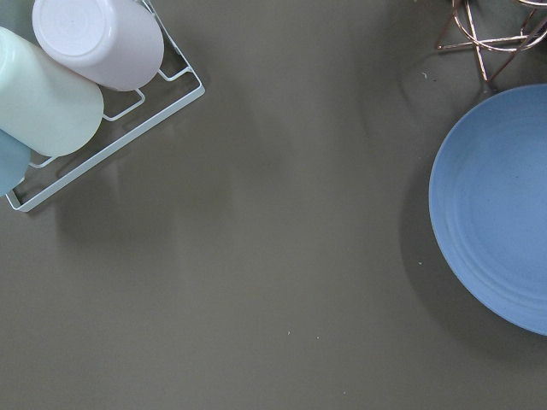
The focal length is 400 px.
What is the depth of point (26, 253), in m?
0.403
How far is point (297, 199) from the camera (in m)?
0.390
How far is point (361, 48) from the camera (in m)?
0.413
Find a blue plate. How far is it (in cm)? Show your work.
Pixel: (489, 174)
Endpoints: (488, 100), (488, 306)
Size in pixels = 306 - 100 = 206 px
Real size ≈ 18.6 cm
Distance = focal length · real size / size in pixels = 400 · 18.6 / 206 = 36.1 cm
